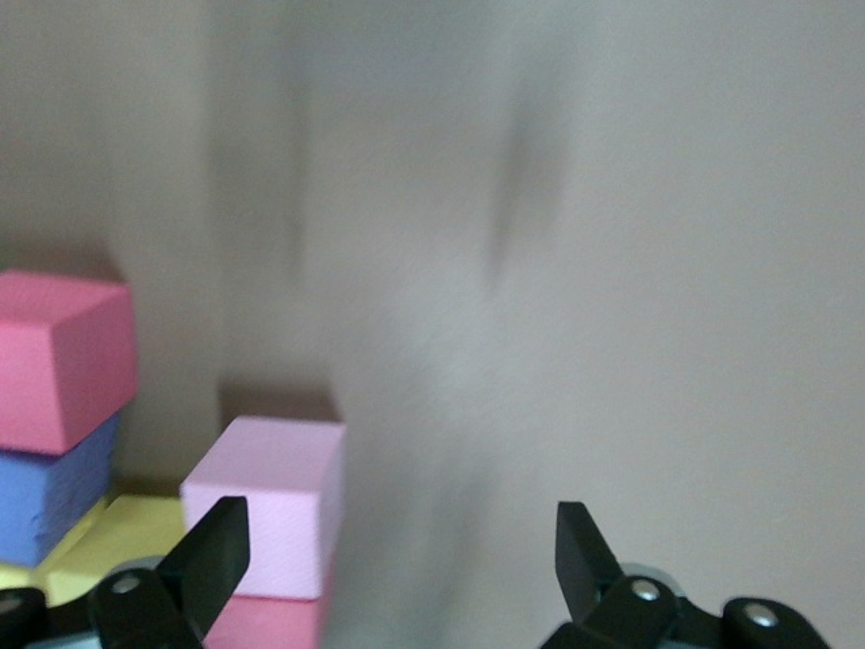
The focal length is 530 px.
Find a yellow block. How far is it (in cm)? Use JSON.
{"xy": [142, 526], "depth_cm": 27.8}
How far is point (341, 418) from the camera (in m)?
0.284
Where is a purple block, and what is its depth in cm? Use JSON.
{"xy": [49, 490], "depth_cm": 22.8}
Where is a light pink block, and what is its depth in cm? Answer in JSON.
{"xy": [280, 463], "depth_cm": 23.8}
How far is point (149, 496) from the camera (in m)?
0.301
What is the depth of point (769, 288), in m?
0.260
